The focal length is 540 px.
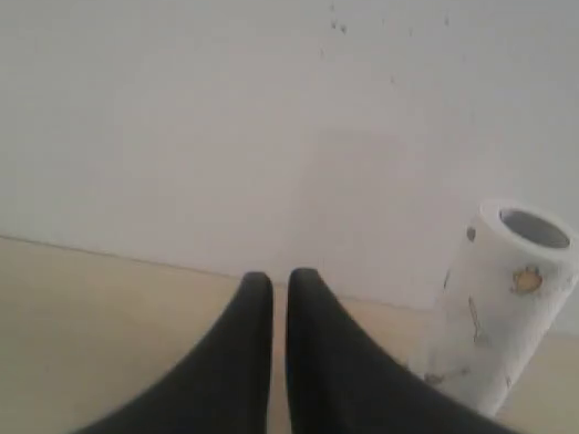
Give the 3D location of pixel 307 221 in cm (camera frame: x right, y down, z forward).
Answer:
(2.0, 0.5, 61.4)

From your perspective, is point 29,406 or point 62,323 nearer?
point 29,406

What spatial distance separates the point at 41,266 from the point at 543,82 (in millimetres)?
552

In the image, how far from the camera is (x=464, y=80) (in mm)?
521

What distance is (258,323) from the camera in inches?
3.60

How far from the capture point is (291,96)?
53.1 cm

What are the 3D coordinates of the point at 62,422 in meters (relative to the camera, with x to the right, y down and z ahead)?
(-0.186, 0.167, 0.456)

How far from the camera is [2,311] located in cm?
53.8

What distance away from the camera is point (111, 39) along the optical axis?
1.645ft

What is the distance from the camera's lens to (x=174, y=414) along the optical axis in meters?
0.064

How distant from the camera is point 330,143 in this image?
55.8cm

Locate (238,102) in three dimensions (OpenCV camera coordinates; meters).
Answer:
(-0.051, -0.114, 0.535)

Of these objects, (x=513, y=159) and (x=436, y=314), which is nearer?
(x=436, y=314)

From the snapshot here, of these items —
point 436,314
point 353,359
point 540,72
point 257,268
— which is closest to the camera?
point 353,359

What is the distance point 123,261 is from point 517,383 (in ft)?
1.523

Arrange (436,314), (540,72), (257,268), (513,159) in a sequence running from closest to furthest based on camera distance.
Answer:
(436,314) → (540,72) → (513,159) → (257,268)

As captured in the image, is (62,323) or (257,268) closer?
(62,323)

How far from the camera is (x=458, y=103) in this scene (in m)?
0.535

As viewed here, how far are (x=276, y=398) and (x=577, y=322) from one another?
409 mm

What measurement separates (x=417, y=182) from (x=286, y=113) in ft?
0.529

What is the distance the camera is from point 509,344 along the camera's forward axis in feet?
1.342

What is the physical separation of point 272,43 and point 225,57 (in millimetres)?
47

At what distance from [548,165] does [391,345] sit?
0.841ft
